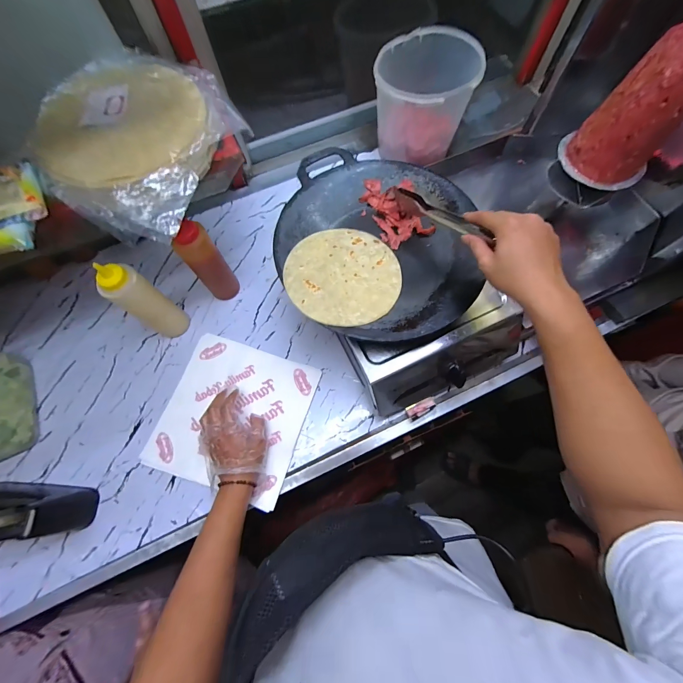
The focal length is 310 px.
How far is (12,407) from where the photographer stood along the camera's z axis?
0.538 metres

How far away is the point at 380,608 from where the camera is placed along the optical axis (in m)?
0.295

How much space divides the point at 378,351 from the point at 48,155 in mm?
485

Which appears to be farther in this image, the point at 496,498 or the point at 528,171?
the point at 496,498

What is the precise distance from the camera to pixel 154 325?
55.4cm

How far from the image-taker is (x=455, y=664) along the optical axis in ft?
0.707

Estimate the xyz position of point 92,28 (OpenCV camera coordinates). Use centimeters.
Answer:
(-58.6, -73.5, 72.2)

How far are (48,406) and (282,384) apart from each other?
44.5cm

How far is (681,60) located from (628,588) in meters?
0.583

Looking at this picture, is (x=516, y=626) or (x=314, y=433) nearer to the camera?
(x=516, y=626)

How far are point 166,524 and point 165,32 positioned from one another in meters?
0.775

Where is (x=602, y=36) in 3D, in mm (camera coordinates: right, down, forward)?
(477, -558, 563)

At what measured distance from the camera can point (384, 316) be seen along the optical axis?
1.486 feet

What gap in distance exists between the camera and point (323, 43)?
0.828m

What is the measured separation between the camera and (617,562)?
27.0 cm

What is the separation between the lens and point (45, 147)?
369 mm

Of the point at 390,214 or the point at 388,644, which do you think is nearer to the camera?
the point at 388,644

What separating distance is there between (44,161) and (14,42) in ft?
1.724

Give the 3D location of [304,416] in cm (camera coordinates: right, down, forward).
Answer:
(-6.7, 13.6, 56.0)

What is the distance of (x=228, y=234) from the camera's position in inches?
27.39

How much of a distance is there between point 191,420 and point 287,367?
19.7 cm

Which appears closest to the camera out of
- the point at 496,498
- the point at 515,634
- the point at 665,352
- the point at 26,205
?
the point at 515,634

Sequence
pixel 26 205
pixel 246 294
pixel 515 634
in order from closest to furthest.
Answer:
pixel 515 634 → pixel 26 205 → pixel 246 294
